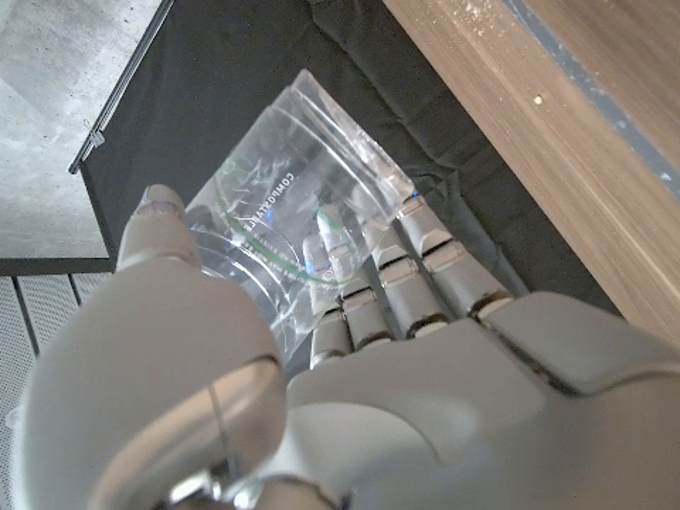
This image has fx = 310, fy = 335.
- the spot at pixel <670, 279> distance from viewpoint: 26.6 centimeters
- distance camera to the spot at pixel <318, 58>: 61.2 centimeters
- depth reading for the spot at pixel <642, 152>: 20.5 centimeters
